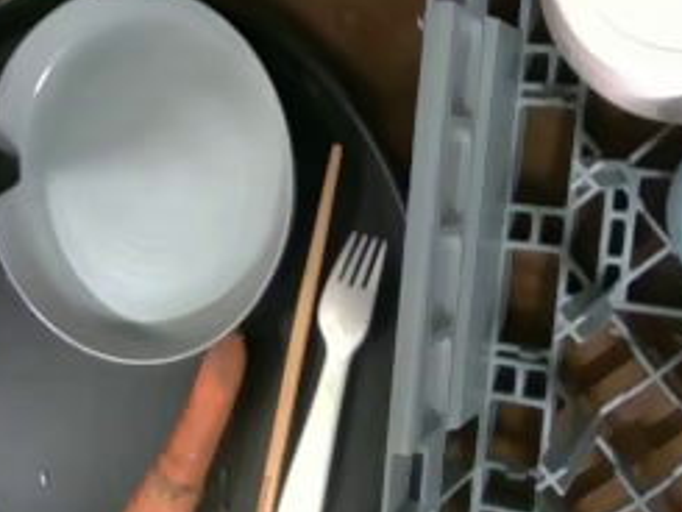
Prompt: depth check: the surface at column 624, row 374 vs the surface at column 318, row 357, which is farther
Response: The more distant is the surface at column 318, row 357.

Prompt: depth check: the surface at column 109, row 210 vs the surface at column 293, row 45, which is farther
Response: The more distant is the surface at column 109, row 210.

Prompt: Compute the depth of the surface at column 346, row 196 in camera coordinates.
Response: It's about 43 cm away.

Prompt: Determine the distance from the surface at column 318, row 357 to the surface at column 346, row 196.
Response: 8 cm or so.

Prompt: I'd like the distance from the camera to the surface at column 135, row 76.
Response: I'd say 47 cm.

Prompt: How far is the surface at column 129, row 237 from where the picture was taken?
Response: The surface at column 129, row 237 sits about 48 cm away.

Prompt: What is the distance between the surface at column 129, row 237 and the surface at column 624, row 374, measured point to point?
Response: I'd say 26 cm.

